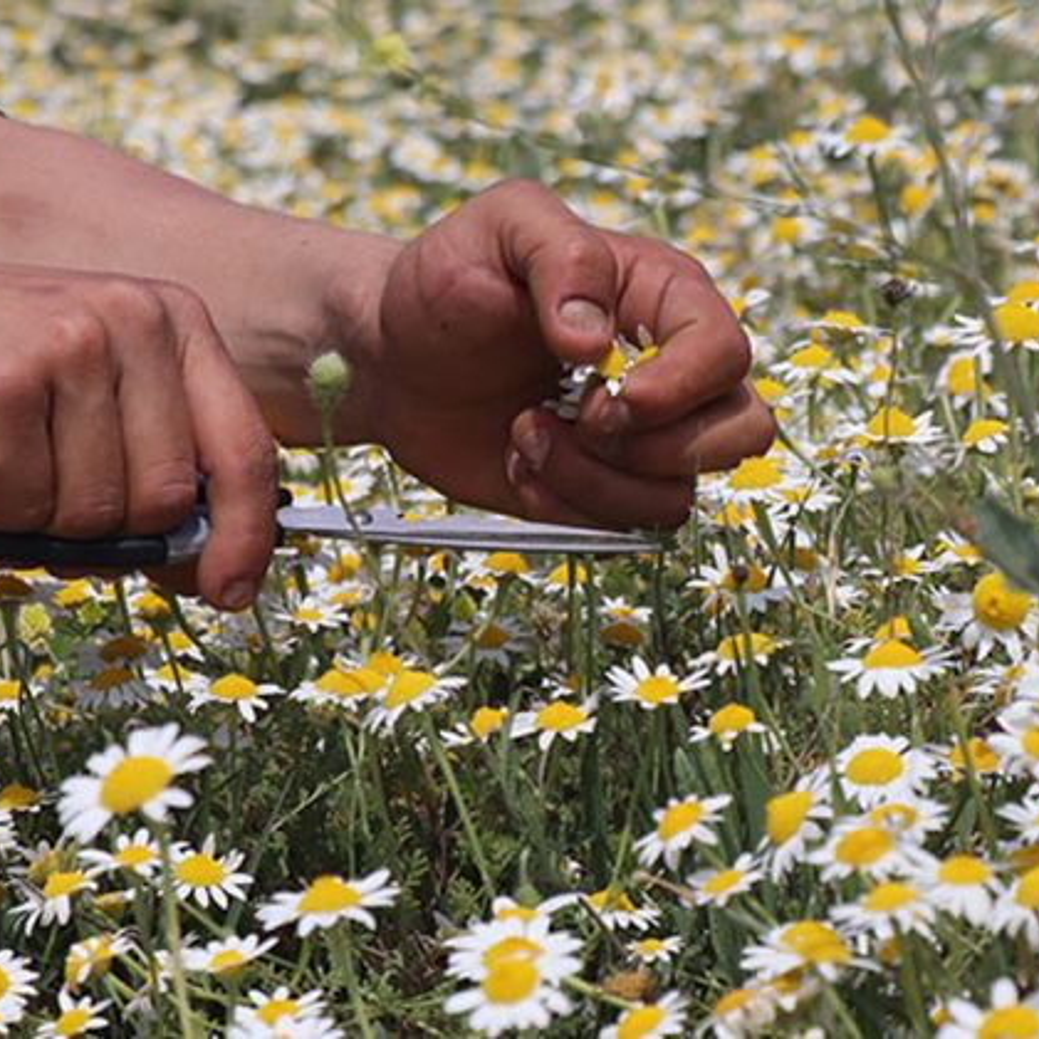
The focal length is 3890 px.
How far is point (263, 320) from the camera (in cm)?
118.6
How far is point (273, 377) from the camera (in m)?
1.19
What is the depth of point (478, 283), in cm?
106.0
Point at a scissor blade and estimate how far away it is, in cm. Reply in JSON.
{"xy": [458, 530], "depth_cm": 109.1}
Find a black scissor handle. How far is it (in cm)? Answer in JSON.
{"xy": [48, 545], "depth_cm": 99.0}
